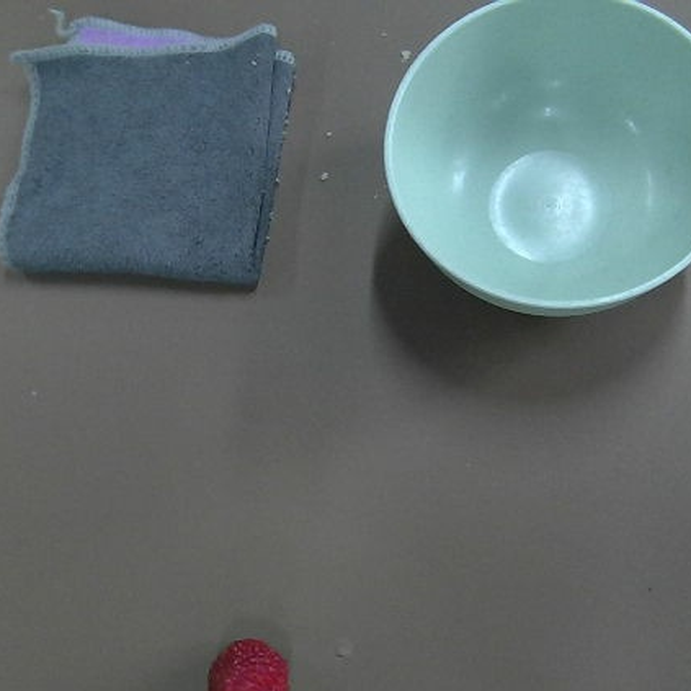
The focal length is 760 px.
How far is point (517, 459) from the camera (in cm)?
31.6
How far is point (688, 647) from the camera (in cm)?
29.4
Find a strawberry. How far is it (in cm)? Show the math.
Pixel: (247, 685)
Edge pixels: (208, 683), (288, 683)
Span in the image = 288 - 208 = 80 px
Real span ≈ 2.9 cm
Distance = focal length × real span / span in the image = 760 × 2.9 / 80 = 27.6 cm
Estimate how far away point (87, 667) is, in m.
0.312
